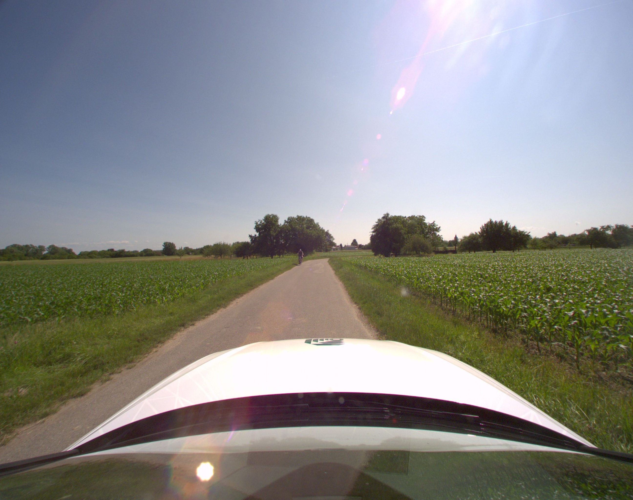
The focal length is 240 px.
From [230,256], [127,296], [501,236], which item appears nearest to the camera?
[127,296]

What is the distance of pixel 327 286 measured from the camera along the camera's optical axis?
10352 mm

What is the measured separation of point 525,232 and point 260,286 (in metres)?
78.3

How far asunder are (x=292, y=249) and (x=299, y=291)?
57647 mm

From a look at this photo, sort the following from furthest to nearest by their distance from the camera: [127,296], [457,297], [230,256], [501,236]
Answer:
[230,256] > [501,236] > [127,296] > [457,297]

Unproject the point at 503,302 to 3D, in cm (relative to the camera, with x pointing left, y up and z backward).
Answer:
(-461, -134, -597)

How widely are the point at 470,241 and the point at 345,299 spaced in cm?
7070

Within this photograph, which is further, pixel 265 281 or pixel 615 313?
pixel 265 281

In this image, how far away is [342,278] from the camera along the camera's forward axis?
12.2 meters

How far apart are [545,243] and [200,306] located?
96.6 m

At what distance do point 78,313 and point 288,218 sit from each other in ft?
211

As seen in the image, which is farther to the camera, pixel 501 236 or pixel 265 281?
pixel 501 236

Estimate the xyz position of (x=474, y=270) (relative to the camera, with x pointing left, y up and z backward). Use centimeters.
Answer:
(-994, -139, -1535)

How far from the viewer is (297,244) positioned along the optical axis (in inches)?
2646

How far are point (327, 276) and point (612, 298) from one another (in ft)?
36.3

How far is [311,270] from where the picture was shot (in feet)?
60.8

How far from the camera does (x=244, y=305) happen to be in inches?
282

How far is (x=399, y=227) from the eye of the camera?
175 ft

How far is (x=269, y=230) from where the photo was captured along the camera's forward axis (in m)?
69.2

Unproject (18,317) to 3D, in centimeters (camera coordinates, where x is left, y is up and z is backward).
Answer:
(976, -221, -766)

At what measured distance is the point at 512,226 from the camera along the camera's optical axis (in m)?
63.8

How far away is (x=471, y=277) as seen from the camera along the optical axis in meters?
13.0

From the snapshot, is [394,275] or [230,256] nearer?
[394,275]
